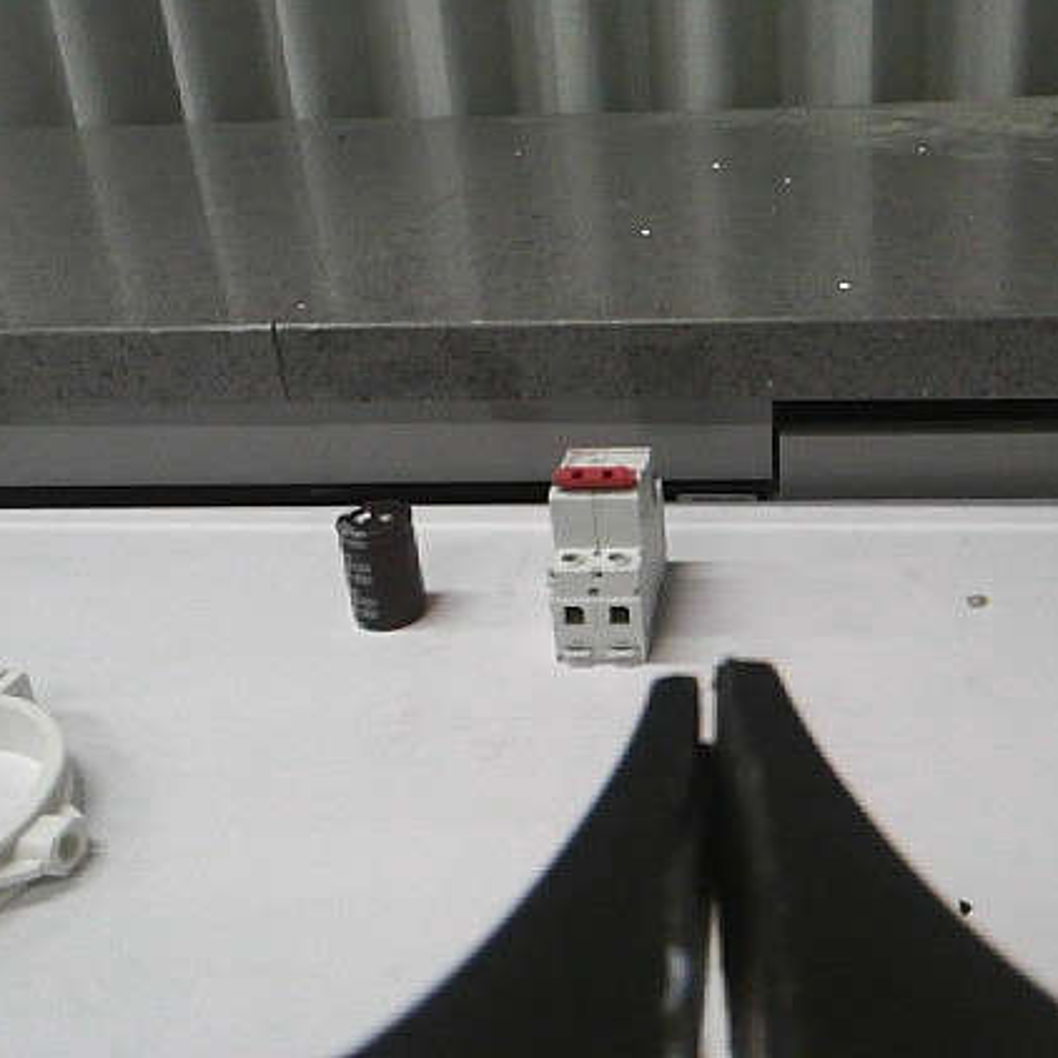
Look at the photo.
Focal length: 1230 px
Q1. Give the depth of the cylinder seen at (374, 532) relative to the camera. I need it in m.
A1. The depth is 0.494 metres.

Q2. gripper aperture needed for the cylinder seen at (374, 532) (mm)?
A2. Probably around 27 millimetres.

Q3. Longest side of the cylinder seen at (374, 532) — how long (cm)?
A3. It's about 5.2 centimetres long.

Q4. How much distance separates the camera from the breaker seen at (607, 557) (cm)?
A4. Depth: 47.0 centimetres.

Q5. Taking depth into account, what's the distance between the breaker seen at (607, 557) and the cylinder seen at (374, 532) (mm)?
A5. About 98 millimetres.

